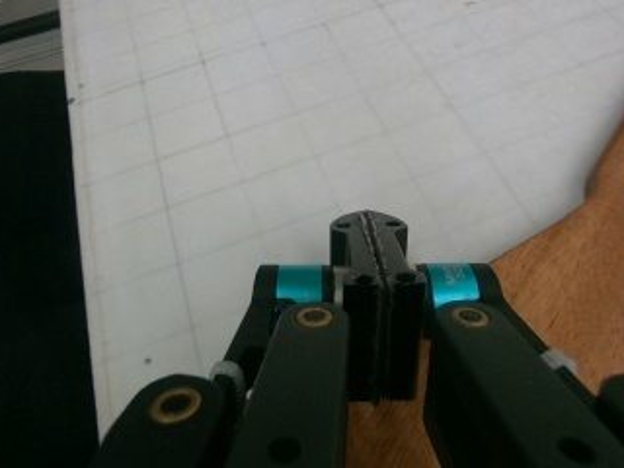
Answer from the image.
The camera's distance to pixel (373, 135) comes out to 13 cm.
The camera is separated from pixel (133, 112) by 15 cm.
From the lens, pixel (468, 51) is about 15 cm away.
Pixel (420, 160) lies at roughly 13 cm from the camera.
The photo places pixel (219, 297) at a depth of 11 cm.
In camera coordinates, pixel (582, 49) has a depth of 14 cm.
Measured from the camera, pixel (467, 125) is 13 cm away.
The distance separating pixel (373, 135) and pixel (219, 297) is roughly 7 cm.
